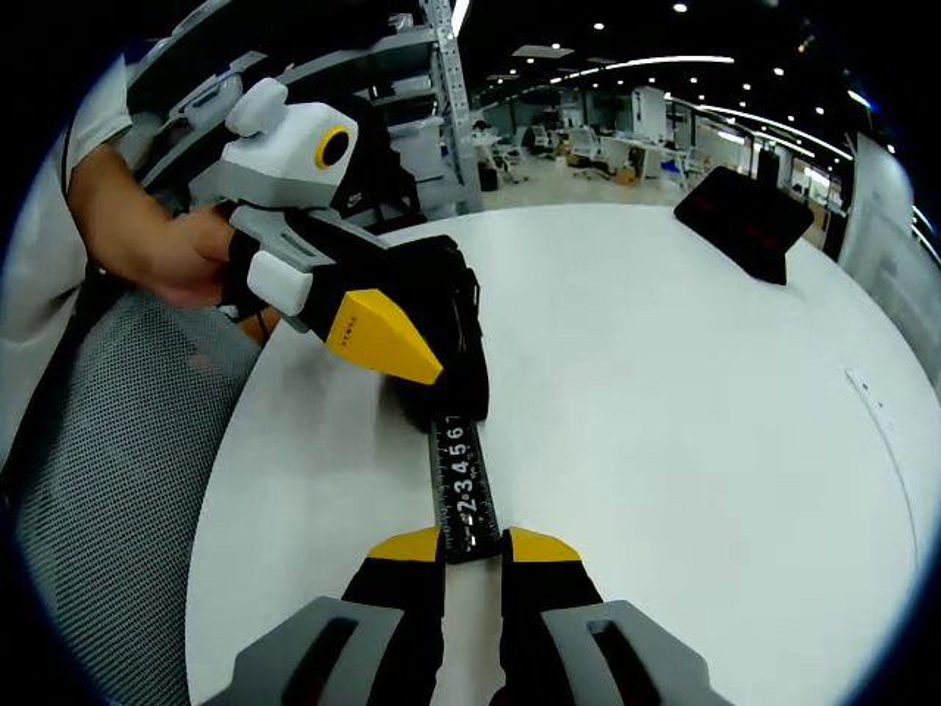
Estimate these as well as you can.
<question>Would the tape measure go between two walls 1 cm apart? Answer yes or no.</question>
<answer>no</answer>
